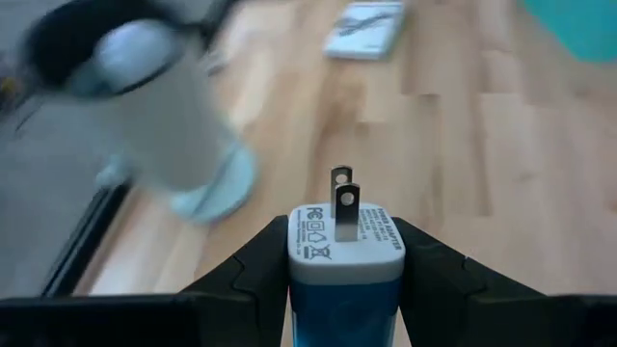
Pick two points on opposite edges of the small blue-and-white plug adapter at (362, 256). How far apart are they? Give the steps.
Actual size ≈ 2.9 cm
Opposite edges: (288, 256), (404, 256)
Apparent size = 404 - 288 = 116 px
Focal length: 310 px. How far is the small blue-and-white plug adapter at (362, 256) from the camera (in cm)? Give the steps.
Depth = focal length · actual size / apparent size = 310 · 2.9 / 116 = 7.8 cm
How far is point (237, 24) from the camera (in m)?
0.551
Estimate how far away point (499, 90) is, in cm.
35.0
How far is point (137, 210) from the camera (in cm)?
37.0
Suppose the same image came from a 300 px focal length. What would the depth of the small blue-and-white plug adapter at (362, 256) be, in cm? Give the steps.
Depth = focal length · actual size / apparent size = 300 · 2.9 / 116 = 7.5 cm
